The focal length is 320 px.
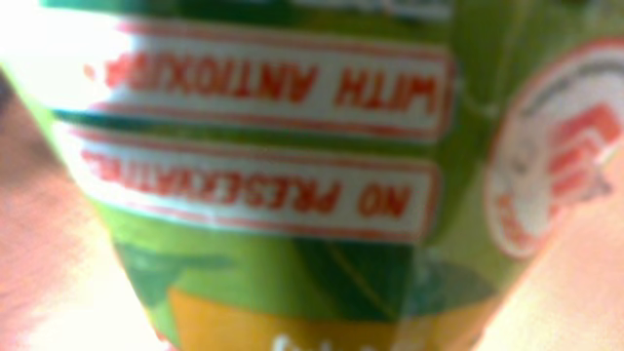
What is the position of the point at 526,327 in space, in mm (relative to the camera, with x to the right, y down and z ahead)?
(277, 195, 398)

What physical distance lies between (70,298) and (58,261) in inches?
2.16

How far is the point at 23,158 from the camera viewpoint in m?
0.478

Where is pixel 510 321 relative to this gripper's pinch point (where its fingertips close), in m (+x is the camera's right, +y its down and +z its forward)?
(0.257, 0.153, 0.305)

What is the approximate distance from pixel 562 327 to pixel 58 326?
0.649 m

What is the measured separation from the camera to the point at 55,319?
41.2 centimetres

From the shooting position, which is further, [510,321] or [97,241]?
[97,241]

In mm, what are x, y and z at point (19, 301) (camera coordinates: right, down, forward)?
(-387, 171, 419)

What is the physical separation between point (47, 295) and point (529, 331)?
0.632 meters

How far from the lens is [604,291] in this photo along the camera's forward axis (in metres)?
0.408

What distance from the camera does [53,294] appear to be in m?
0.420

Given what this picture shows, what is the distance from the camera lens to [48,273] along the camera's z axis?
0.429m

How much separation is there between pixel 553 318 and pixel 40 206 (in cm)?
71.9

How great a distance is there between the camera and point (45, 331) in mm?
408

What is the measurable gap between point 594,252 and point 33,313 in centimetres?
75.3

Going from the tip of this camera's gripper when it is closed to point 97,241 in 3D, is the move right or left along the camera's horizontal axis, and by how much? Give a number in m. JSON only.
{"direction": "left", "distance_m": 0.296}

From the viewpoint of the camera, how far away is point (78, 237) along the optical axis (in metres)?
0.442

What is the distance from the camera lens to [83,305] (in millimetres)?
416

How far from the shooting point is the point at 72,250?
43.7 cm

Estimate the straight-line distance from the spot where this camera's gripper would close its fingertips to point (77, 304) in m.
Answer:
0.467

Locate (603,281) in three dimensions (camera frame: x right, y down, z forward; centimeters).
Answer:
(38.6, 14.1, 41.2)

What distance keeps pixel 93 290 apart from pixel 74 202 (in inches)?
5.15
